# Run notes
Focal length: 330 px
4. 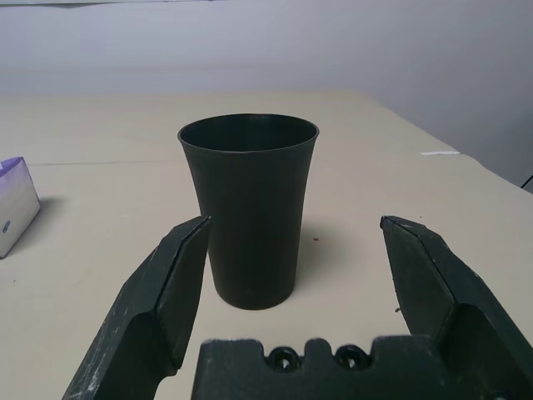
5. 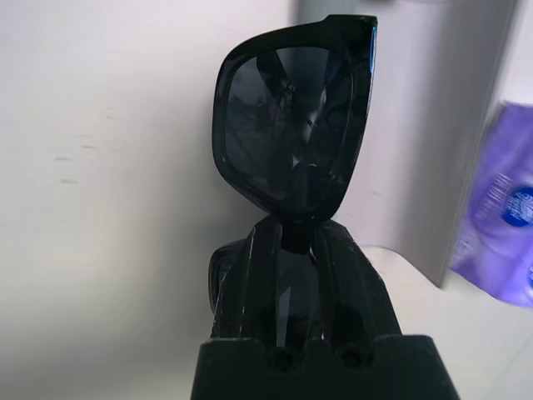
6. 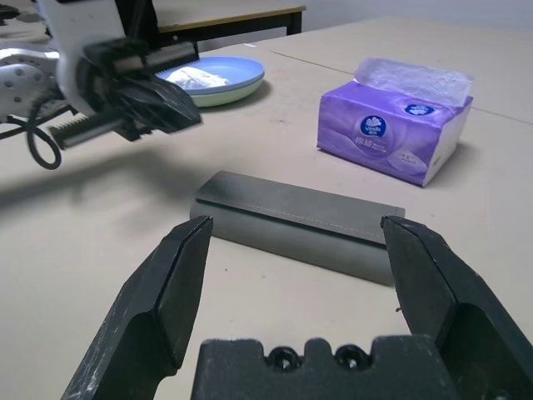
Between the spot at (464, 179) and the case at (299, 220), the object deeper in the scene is the spot at (464, 179).
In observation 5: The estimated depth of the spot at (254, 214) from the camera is 19 centimeters.
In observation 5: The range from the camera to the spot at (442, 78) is 18 centimeters.
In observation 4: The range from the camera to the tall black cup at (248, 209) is 19 centimeters.
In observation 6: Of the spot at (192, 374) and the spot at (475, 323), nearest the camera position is the spot at (475, 323).
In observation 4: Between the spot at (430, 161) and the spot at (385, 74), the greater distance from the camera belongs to the spot at (385, 74).
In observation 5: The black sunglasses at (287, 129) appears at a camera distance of 11 centimeters.
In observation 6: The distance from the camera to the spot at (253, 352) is 6 centimeters.
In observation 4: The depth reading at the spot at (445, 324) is 8 centimeters.
